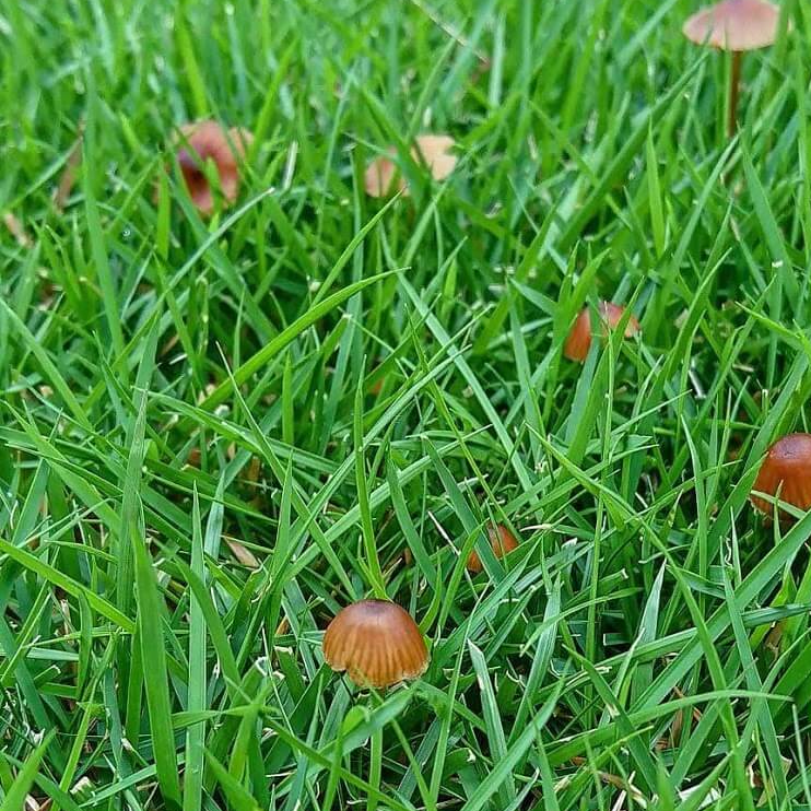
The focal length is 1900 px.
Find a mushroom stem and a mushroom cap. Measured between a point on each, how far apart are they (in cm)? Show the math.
Mushroom stem: pixel (733, 93), depth ~ 39.1 cm
Mushroom cap: pixel (375, 644), depth ~ 28.2 cm
Difference across the image ~ 11.9 cm
Depth difference = 39.1 - 28.2 = 10.9 cm
Total distance = sqrt(difference across the image**2 + depth difference**2) = sqrt(11.9**2 + 10.9**2) = 16.1 cm
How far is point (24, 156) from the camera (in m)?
0.393
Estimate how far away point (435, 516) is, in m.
0.316
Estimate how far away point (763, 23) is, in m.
0.390
